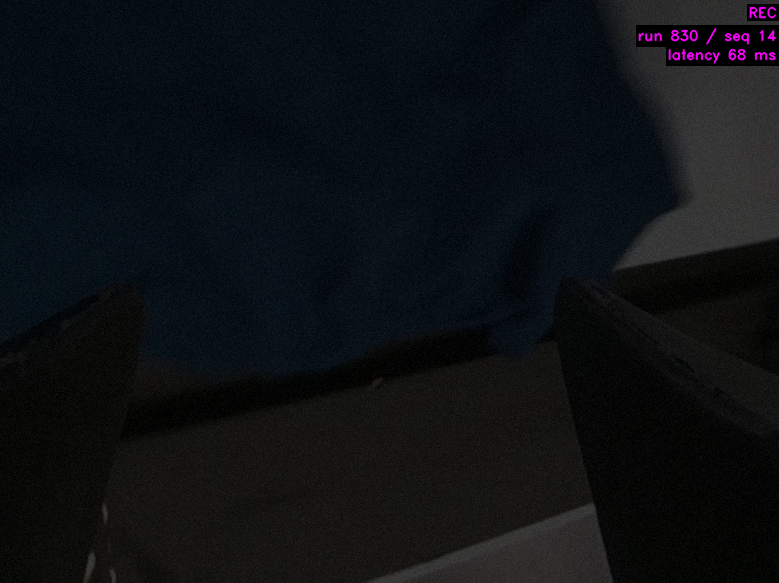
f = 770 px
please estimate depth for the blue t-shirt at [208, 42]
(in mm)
289 mm
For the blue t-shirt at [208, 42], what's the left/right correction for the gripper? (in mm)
left by 52 mm
